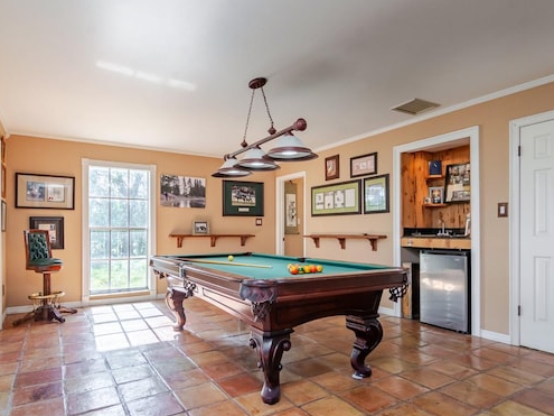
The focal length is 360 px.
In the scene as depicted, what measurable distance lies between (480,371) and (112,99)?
13.4 feet

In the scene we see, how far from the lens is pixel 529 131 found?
3.48 m

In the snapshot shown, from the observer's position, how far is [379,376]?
2.74 meters

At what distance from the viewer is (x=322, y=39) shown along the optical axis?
257 centimetres

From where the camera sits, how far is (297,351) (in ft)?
10.7

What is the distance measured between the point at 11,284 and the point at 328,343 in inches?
164

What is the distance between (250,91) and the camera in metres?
3.48

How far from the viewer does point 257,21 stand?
2.33 metres

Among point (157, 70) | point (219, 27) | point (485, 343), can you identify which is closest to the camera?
point (219, 27)

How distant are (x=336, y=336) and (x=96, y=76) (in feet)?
11.0

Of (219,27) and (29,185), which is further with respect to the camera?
(29,185)

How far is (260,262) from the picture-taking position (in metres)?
3.65

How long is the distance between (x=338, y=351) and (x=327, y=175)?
3080 mm

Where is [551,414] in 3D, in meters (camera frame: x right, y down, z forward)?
(1.63, 1.23, 2.23)

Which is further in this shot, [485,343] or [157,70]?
[485,343]

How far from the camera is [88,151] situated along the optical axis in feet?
17.4

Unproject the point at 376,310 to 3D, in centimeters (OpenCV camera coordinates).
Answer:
(76, 78, 280)

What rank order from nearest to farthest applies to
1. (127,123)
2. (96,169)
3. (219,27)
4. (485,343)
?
(219,27) → (485,343) → (127,123) → (96,169)

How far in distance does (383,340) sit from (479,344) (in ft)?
2.90

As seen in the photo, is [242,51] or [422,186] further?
[422,186]

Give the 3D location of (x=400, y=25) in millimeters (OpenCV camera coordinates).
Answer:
(796, -1184, 2407)

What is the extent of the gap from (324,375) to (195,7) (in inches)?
105

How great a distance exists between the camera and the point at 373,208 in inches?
198
